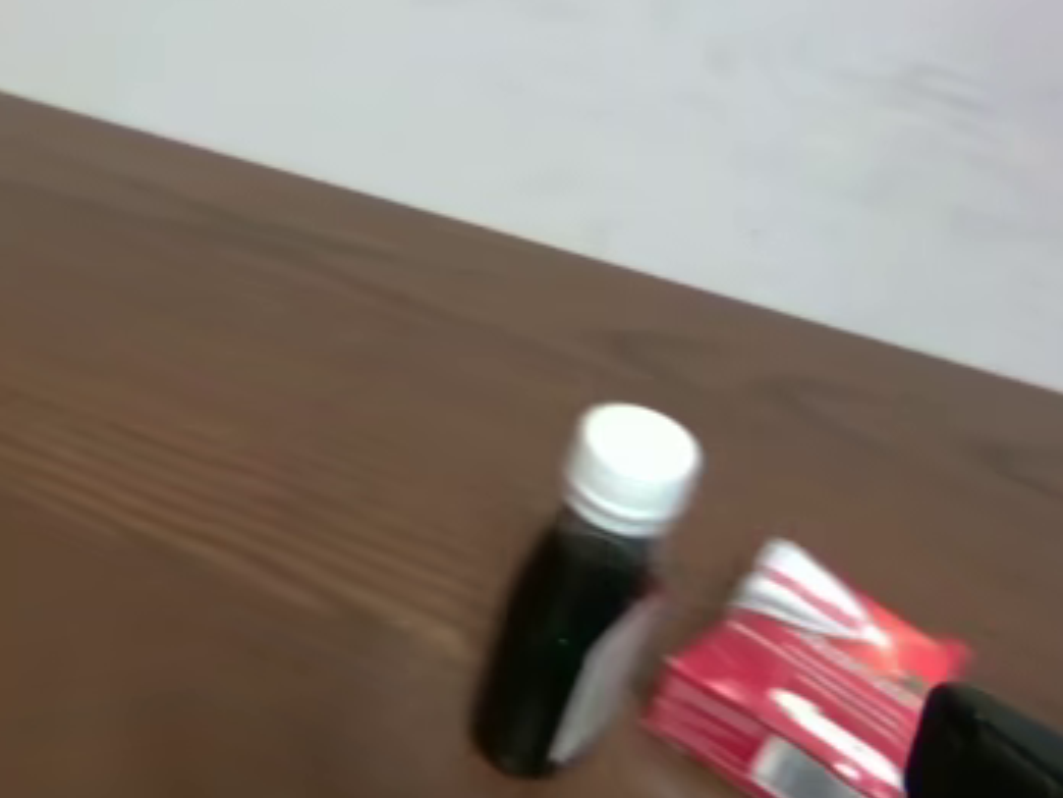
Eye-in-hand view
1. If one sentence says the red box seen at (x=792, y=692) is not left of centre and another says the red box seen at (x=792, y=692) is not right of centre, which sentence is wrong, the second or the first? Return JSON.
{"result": "the second"}
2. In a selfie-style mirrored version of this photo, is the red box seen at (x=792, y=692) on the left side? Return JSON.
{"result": "yes"}
